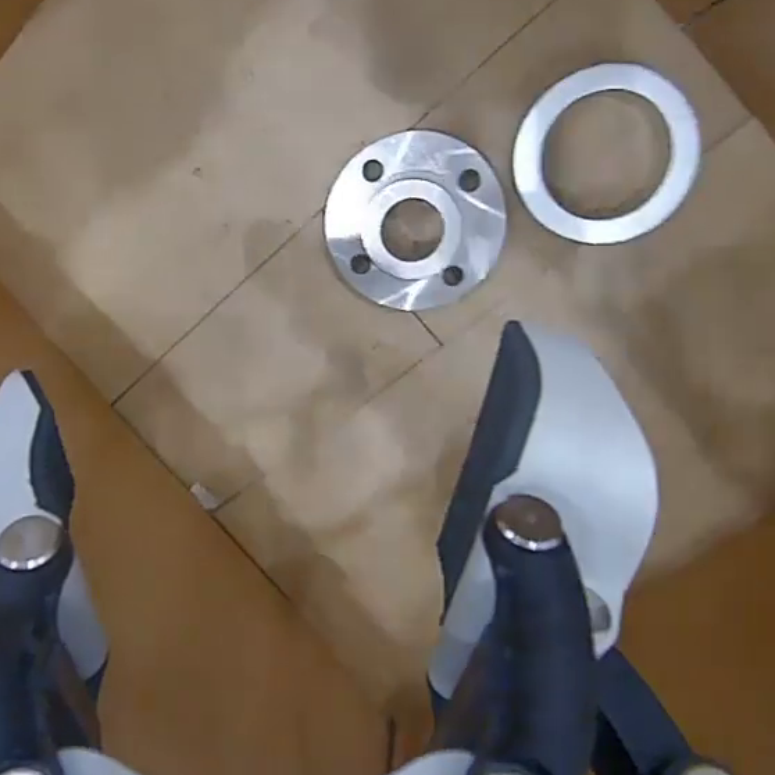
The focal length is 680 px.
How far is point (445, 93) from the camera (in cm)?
21.2
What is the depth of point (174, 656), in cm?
21.2
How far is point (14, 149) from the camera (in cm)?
24.8
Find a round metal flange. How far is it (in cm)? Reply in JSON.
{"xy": [431, 168], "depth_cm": 21.6}
